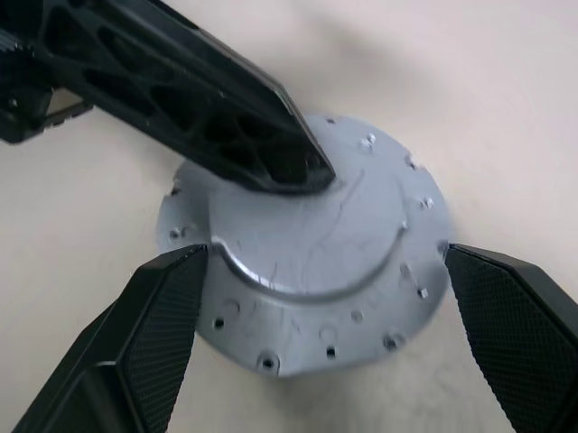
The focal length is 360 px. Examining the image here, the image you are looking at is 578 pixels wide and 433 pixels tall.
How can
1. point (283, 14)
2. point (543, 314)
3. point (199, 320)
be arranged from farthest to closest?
1. point (283, 14)
2. point (199, 320)
3. point (543, 314)

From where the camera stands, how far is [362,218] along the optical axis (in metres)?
0.109

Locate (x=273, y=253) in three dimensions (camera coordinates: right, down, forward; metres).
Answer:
(-0.003, 0.011, 0.103)

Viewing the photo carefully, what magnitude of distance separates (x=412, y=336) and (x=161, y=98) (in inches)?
3.47

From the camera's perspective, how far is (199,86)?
77 millimetres

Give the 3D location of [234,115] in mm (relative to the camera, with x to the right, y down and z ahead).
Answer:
(-12, -23, 83)

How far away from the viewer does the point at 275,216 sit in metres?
0.108

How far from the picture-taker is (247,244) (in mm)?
104

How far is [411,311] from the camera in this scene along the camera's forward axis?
0.329ft

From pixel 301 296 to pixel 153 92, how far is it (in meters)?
0.062

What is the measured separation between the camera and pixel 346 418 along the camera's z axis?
0.382 feet

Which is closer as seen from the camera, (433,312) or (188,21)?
(188,21)

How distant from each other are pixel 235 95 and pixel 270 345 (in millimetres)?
64

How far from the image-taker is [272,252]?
0.337 feet

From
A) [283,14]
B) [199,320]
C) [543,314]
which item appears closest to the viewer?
[543,314]

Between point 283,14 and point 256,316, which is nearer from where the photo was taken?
point 256,316

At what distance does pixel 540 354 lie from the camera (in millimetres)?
63

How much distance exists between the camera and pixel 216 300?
0.321 ft

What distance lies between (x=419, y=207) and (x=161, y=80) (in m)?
0.086

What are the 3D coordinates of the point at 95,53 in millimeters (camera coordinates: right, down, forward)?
(-39, -34, 74)

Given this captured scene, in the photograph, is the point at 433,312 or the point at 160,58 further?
the point at 433,312

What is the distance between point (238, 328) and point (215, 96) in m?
0.057

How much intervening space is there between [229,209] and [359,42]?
0.144m
